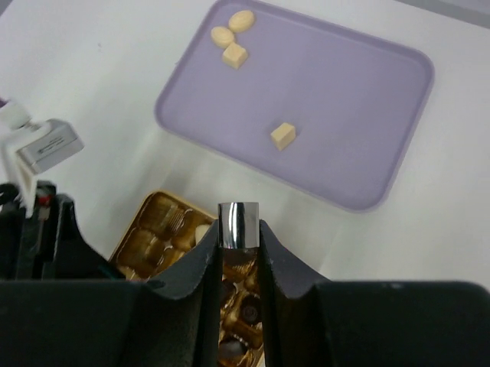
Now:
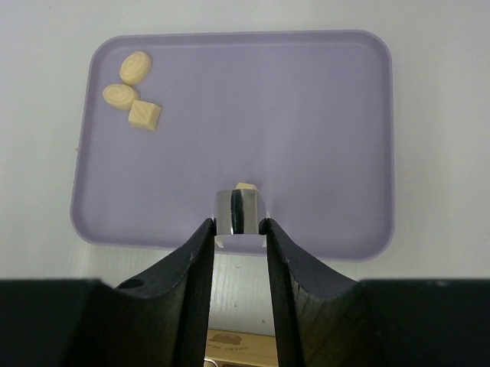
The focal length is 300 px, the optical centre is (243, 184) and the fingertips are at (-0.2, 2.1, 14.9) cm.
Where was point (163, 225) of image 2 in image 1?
[218, 136]
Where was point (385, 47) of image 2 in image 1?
[433, 68]
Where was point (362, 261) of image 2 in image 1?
[353, 211]
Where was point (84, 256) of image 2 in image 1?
[151, 135]
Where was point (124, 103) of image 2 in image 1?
[224, 42]
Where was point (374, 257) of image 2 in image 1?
[362, 212]
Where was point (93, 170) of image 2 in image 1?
[182, 80]
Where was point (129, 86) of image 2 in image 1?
[232, 32]
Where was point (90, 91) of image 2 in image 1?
[202, 27]
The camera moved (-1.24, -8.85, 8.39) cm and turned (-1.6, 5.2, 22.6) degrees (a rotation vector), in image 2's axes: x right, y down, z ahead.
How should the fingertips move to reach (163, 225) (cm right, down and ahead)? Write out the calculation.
Same point in image 1: (218, 136)
Lens distortion: small
Corrected for the turn = (218, 136) rotated by (1.6, -5.2, -22.6) degrees = (172, 146)
Disparity in y = 146 − 225 = -79 px
Pixels from centre = 146 − 184 = -38 px
Depth = (focal length × move down − pixels from centre × move ahead) / disparity = (300 × (-8.85) − (-38) × 8.39) / (-79) = (-2655 − (-318.82)) / (-79) = -2336.18 / (-79) = 29.6 cm
Right of the camera = (x − centre x) × depth / focal length = (163 − 243) × 29.6 / 300 = -7.9 cm
Down from the camera = (y − centre y) × depth / focal length = (225 − 184) × 29.6 / 300 = 4.0 cm
Offset = (right, down, depth) − fingertips = (-7.9, 4.0, 29.6) − (-0.2, 2.1, 14.9) = (-7.7, 1.9, 14.7) cm
Would the fingertips close on that exact spot? no
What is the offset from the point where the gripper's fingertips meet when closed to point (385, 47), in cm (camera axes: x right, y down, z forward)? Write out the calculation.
Same point in image 1: (433, 68)
Lens distortion: small
Corrected for the turn = (433, 68) rotated by (1.6, -5.2, -22.6) degrees = (342, 6)
Disparity in x = 342 − 385 = -43 px
Pixels from centre = 342 − 243 = 99 px
Depth = (focal length × move right − pixels from centre × move ahead) / disparity = (300 × (-1.24) − 99 × 8.39) / (-43) = (-372 − 830.61) / (-43) = -1202.61 / (-43) = 28.0 cm
Right of the camera ≈ 13.4 cm
Down from the camera ≈ -12.9 cm
Offset = (right, down, depth) − fingertips = (13.4, -12.9, 28.0) − (-0.2, 2.1, 14.9) = (13.6, -15.0, 13.1) cm
Would the fingertips close on that exact spot? no
